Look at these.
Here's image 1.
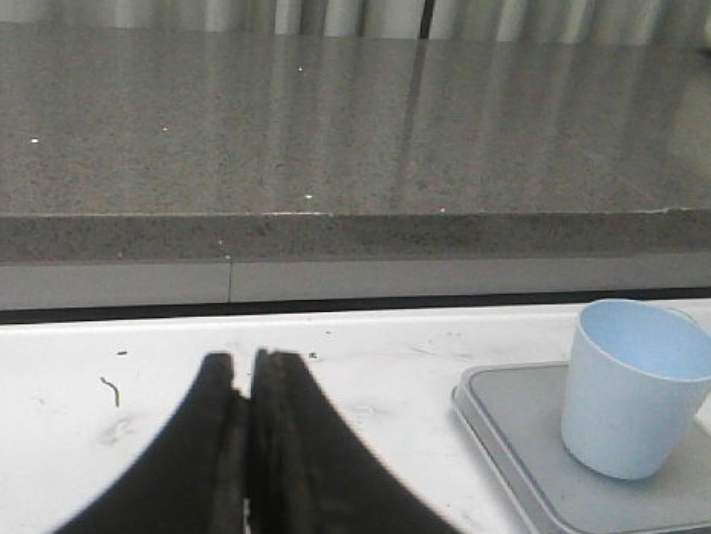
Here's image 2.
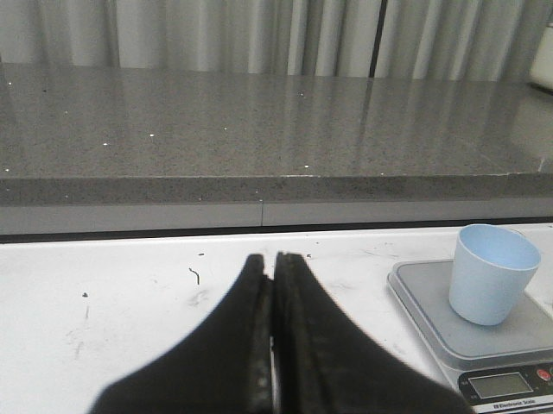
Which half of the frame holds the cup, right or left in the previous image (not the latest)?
right
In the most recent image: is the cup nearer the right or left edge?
right
